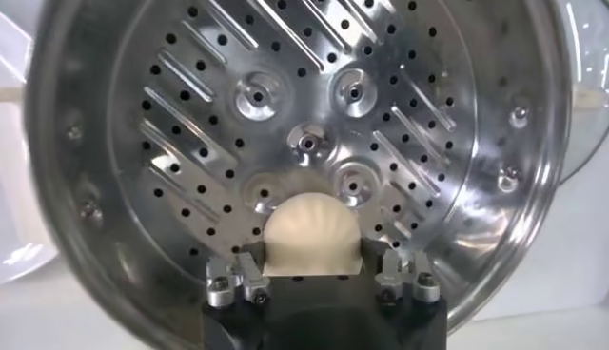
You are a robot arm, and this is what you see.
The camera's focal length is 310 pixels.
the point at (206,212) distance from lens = 243mm
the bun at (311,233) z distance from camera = 234mm
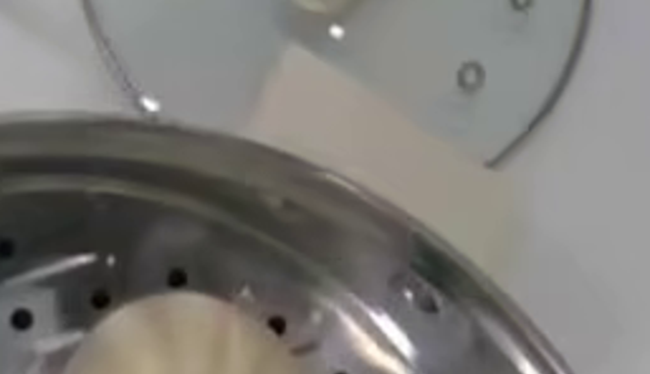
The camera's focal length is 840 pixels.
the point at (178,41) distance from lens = 415mm
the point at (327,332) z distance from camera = 273mm
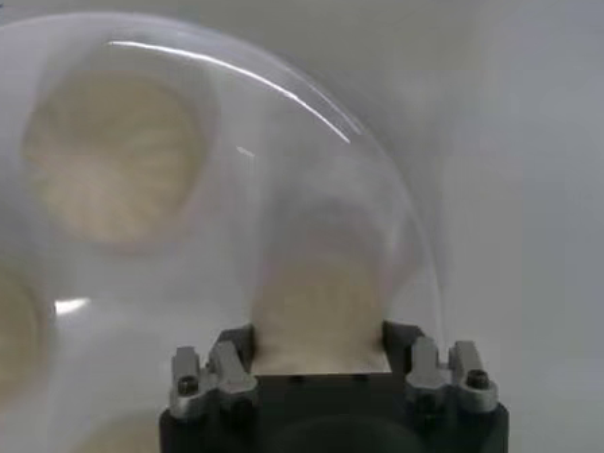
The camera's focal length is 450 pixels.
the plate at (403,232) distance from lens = 248mm
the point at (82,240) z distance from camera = 227mm
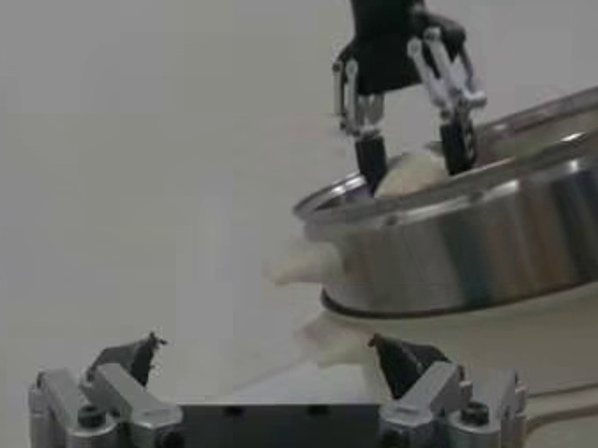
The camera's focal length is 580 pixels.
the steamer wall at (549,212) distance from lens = 293mm
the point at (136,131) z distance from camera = 685mm
